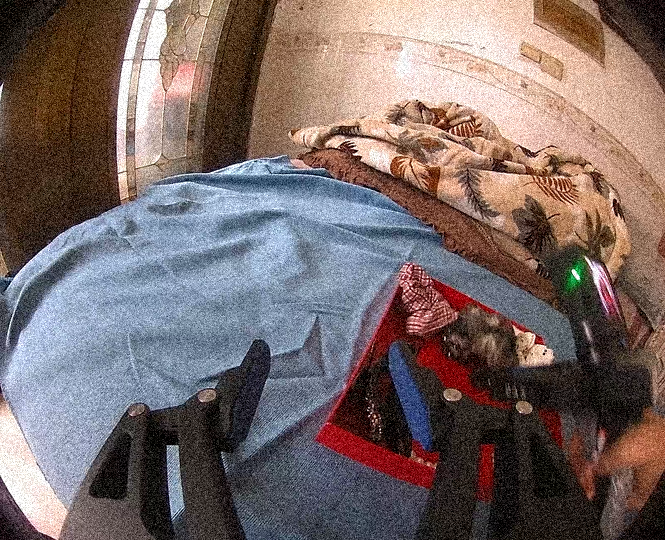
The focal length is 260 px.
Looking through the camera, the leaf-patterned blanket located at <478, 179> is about 17.8 in away.
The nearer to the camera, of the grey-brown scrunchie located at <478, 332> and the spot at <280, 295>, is the grey-brown scrunchie located at <478, 332>.
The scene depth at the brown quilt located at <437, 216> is 20.5 in.
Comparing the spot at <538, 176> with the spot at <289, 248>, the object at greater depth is the spot at <538, 176>.
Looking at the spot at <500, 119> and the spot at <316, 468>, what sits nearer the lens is the spot at <316, 468>.
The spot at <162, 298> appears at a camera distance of 8.5 in.
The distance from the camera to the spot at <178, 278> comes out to 9.6 in.
